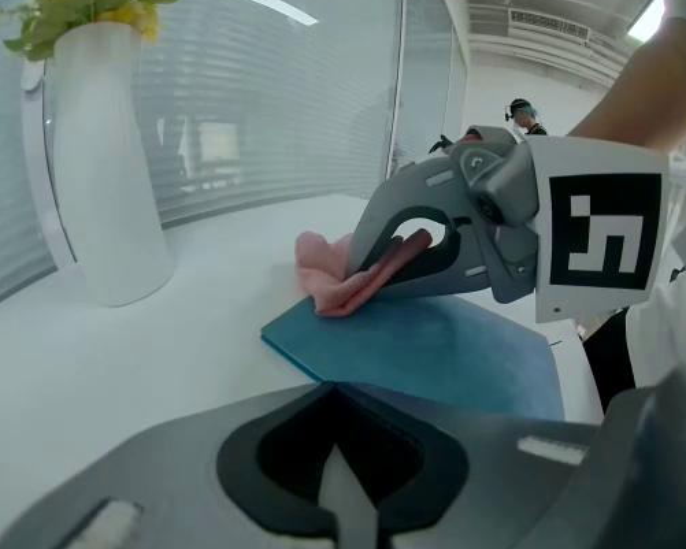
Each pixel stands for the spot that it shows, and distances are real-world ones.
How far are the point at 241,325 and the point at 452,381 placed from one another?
0.156 metres

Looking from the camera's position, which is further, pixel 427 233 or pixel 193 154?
pixel 193 154

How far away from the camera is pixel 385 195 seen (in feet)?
0.434

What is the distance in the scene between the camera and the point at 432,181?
11.6 centimetres

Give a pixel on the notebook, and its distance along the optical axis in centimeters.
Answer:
(437, 349), 14.1 centimeters

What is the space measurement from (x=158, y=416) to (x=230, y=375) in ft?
0.163

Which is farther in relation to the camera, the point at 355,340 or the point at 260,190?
the point at 260,190

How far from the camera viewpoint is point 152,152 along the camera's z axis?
241mm

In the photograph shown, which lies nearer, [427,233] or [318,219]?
[427,233]

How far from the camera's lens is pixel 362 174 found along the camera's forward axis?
773 mm

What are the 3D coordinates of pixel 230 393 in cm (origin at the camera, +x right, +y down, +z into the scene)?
(-6.4, 6.9, 9.9)

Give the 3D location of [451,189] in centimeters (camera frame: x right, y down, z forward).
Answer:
(6.5, -5.1, 11.4)

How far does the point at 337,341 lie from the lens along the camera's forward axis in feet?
0.454

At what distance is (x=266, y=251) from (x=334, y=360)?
0.185 metres

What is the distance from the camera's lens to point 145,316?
0.424ft

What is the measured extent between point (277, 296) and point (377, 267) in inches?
3.66

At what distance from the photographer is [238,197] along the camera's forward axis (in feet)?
1.368

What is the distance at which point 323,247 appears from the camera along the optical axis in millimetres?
189
